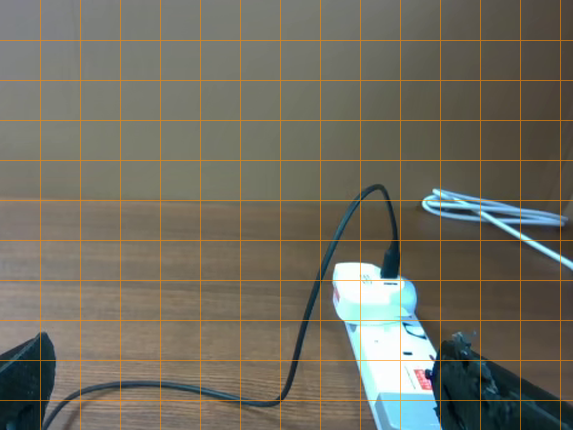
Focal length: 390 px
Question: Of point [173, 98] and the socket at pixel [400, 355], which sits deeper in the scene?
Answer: Point [173, 98].

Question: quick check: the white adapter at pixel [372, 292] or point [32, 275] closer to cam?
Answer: The white adapter at pixel [372, 292].

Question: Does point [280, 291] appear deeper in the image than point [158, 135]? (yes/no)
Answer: No.

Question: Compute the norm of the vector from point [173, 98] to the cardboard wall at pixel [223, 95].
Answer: Approximately 0.073 metres.

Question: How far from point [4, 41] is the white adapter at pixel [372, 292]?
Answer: Approximately 0.570 metres.

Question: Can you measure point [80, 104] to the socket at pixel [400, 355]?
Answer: Approximately 0.525 metres.

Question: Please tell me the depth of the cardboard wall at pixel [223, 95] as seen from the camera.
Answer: Approximately 0.565 metres.

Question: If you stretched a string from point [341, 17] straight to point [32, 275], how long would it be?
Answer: Approximately 0.507 metres.

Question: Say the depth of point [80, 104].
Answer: Approximately 0.543 metres.

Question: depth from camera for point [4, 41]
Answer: Approximately 0.494 metres.

